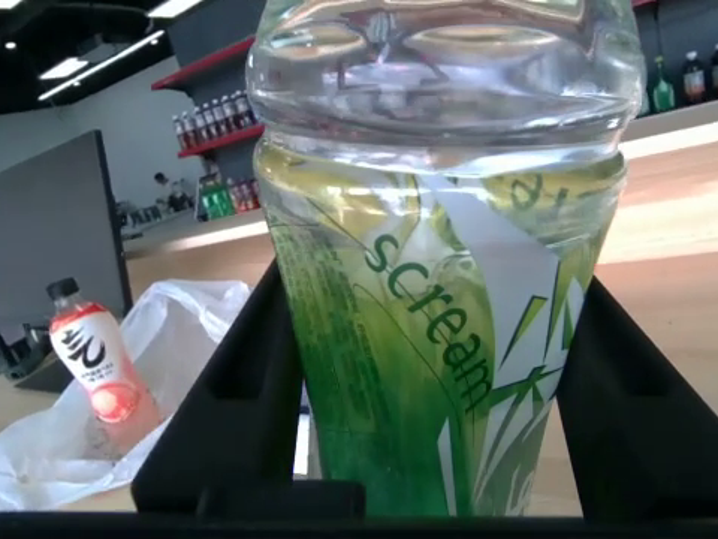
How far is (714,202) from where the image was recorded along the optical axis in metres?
0.514

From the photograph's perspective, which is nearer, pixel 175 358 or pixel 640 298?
pixel 640 298

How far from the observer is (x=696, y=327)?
0.415m

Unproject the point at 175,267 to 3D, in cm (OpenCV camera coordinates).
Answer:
(-37.0, -0.4, 101.7)

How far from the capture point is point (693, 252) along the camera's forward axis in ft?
1.771

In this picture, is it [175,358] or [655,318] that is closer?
[655,318]

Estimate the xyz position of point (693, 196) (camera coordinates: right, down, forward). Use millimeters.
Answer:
(373, -81, 519)

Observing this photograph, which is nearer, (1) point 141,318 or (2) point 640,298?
(2) point 640,298

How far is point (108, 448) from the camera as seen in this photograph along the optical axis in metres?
0.562

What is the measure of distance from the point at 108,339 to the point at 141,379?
7.6 centimetres

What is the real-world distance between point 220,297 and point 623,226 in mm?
510

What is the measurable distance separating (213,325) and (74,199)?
39.9 centimetres

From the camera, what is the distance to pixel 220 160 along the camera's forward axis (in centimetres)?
295.4

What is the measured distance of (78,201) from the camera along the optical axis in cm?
80.2

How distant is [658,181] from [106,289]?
0.784 meters

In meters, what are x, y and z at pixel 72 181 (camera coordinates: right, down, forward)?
(-0.457, -0.140, 0.808)

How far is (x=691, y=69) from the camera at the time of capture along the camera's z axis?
179.8cm

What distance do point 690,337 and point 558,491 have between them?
0.667 feet

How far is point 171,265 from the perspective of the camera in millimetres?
1023

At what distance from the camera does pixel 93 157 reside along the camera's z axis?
793 mm

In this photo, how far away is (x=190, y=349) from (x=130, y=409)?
101 mm
